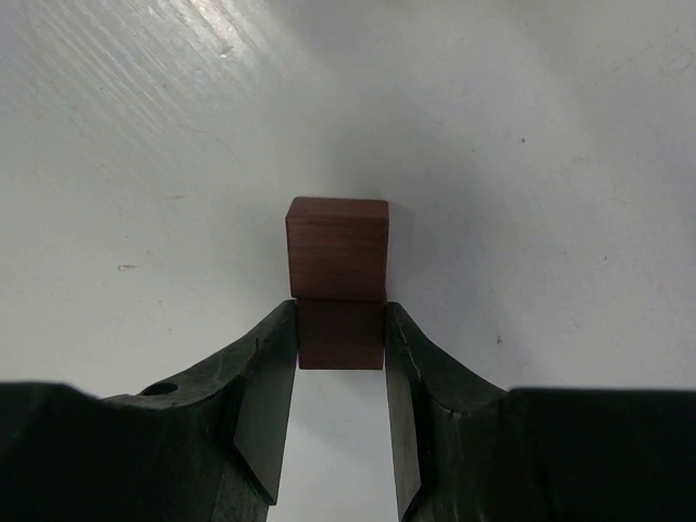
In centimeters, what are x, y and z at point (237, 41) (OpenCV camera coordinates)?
(-3.1, -5.7, 11.1)

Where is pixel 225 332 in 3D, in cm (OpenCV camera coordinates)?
(-5.0, 2.8, 16.3)

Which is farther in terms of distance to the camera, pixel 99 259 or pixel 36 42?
pixel 99 259

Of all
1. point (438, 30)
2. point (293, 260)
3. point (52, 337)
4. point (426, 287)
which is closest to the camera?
point (438, 30)

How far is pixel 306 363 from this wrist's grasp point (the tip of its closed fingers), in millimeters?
22

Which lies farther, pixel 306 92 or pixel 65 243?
pixel 65 243

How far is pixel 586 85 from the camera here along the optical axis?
112 mm

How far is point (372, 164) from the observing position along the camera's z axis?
126 mm

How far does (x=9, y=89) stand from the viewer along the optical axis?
0.120 meters

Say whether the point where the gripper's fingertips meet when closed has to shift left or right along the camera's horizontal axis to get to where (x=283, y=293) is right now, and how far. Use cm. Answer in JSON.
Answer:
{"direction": "left", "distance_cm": 2.1}

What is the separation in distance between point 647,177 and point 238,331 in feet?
0.477

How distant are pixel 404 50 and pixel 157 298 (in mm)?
119

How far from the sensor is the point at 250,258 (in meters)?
0.145

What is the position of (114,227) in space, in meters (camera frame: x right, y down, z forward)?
(-0.081, -0.010, 0.141)

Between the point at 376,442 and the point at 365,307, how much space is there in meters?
0.088

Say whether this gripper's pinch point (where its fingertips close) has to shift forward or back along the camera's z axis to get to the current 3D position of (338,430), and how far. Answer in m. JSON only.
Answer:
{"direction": "forward", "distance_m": 0.040}

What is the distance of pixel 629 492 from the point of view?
2.9cm

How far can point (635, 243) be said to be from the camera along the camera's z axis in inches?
5.34

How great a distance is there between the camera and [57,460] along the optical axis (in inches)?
1.45

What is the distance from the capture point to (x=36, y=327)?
0.166 metres

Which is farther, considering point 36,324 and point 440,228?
point 36,324

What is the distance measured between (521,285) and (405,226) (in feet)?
0.152

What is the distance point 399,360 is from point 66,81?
0.118 m

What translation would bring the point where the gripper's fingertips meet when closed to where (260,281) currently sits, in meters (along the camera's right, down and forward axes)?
(-0.028, -0.011, 0.001)

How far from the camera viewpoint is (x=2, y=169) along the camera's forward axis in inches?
5.21

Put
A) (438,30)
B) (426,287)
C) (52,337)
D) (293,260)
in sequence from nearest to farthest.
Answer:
1. (438,30)
2. (293,260)
3. (426,287)
4. (52,337)

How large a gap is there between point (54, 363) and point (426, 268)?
158 millimetres
